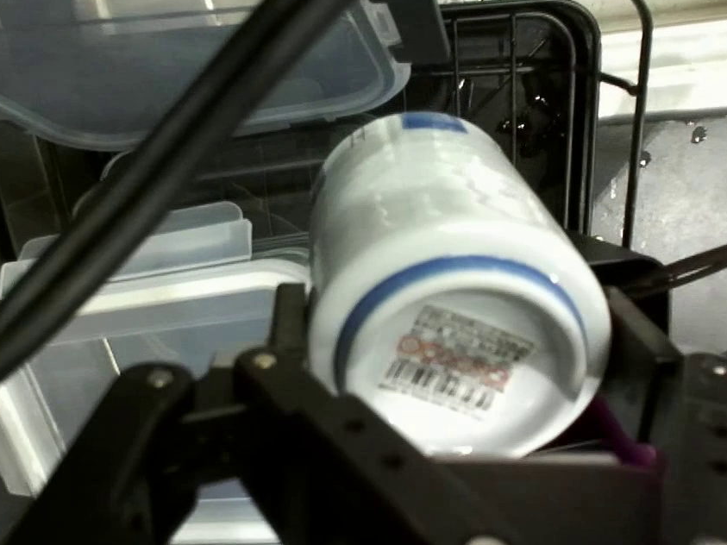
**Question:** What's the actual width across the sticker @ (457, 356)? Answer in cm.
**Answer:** 3 centimetres

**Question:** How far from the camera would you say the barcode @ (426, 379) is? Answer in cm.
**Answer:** 14 centimetres

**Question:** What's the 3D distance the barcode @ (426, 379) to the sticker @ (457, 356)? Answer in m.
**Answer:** 0.01 metres

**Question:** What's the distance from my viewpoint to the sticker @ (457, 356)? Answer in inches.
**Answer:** 6 inches

